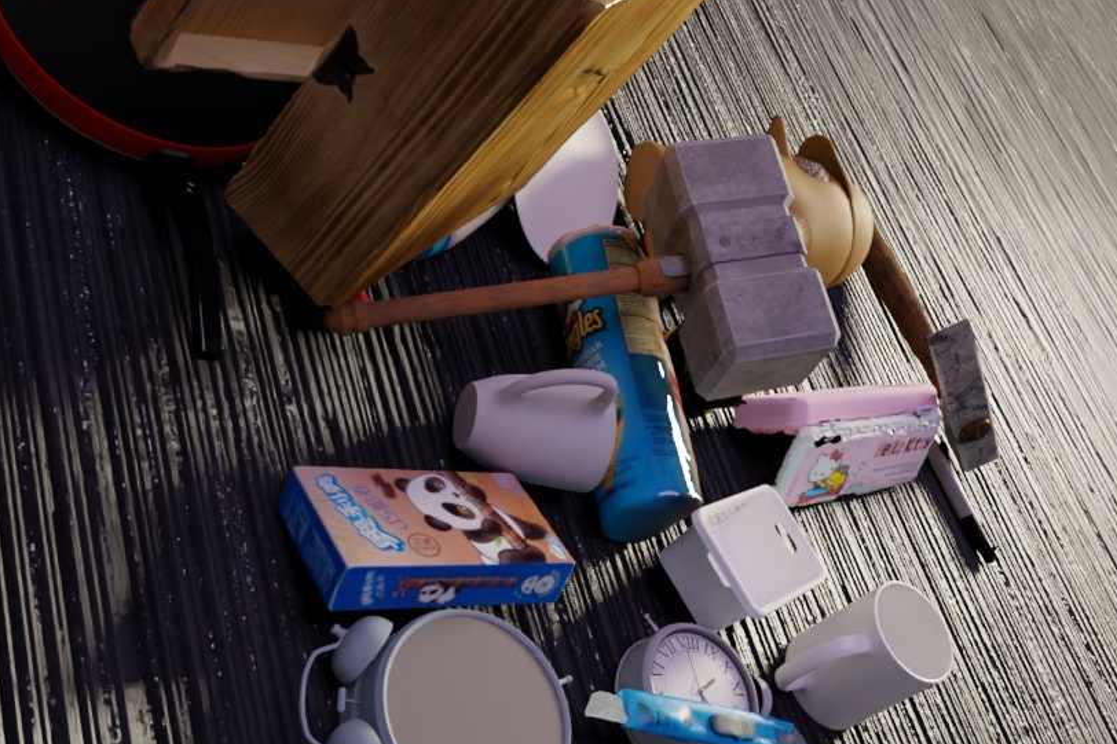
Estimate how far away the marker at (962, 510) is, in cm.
112.7
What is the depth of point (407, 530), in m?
0.707
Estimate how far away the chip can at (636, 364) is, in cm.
89.6
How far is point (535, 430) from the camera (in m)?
0.767
